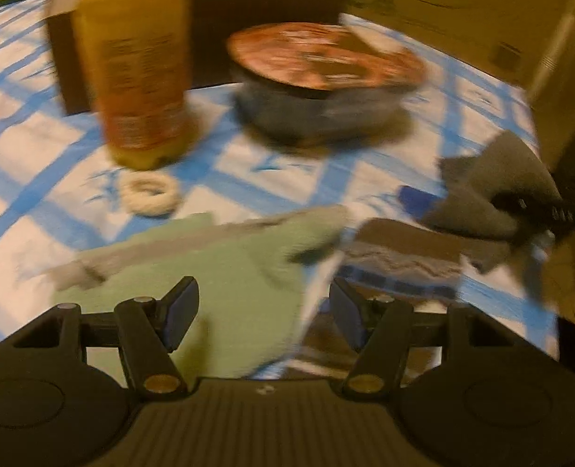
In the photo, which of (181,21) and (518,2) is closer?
(181,21)

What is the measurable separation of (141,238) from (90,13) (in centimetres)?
16.2

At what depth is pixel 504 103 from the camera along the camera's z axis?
0.495 meters

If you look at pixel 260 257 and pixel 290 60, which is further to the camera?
pixel 290 60

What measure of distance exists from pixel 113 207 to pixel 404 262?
23.1cm

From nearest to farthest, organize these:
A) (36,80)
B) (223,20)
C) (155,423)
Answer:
(155,423), (223,20), (36,80)

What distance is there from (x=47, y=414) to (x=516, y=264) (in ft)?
1.232

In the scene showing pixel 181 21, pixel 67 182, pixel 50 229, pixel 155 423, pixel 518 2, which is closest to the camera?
pixel 155 423

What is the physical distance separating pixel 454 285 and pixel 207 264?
0.164 m

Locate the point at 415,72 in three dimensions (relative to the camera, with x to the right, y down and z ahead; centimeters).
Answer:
(13.2, -15.9, 30.9)

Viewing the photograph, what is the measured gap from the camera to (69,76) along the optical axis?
0.893 ft

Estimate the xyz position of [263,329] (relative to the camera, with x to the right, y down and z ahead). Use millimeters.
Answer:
(-14, 60, 211)

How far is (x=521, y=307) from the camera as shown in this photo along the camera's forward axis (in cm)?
27.2

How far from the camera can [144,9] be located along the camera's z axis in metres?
0.178

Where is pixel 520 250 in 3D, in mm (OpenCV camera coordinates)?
(249, 24, 312)

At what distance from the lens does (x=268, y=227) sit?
24.9 cm

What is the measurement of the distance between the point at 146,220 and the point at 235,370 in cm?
14.0

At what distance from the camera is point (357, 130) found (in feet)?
1.127

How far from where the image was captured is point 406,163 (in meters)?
0.354

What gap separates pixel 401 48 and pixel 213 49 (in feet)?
0.693

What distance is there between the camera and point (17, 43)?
383mm

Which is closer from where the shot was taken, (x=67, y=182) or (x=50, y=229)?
(x=50, y=229)

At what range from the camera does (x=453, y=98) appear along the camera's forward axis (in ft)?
1.518
